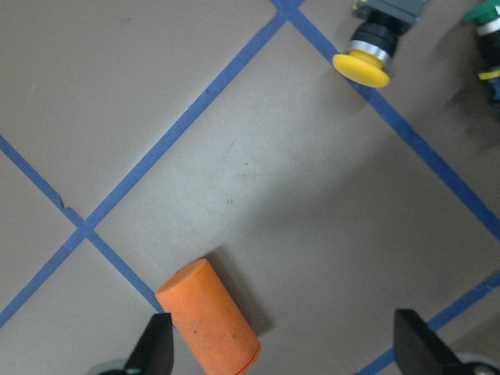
remaining stroke from fingertips to the yellow-capped button seen at (358, 66) (mm): 74
Vertical end effector aim correction toward the yellow-capped button seen at (358, 66) (wrist cam): up
the yellow-capped button seen at (358, 66) left/right from fingers (mm): 51 to the right
